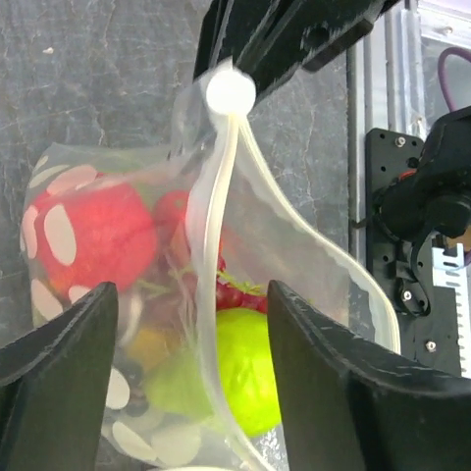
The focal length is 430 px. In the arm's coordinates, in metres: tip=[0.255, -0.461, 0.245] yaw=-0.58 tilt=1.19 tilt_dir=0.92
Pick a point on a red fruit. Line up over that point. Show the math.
Red fruit: at (92, 235)
Going straight down, the gripper lands at: (190, 289)
Error right in the picture ≈ -0.039 m
Error up in the picture ≈ 0.034 m
Picture right, in the arm's axes = (cos(yaw), sin(yaw)) = (cos(-0.58), sin(-0.58)) = (0.836, -0.548)
Picture up, in the arm's axes = (-sin(yaw), cos(yaw)) = (0.548, 0.836)
Move = error right * picture right + error up * picture up = -0.039 * (0.836, -0.548) + 0.034 * (0.548, 0.836) = (-0.014, 0.050) m
Target = tip + move = (0.255, -0.461) + (-0.014, 0.050) = (0.241, -0.411) m
Distance to move = sqrt((-0.014)^2 + 0.050^2) = 0.052 m
Already lined up (within 0.02 m)? 0.052 >= 0.02, so no
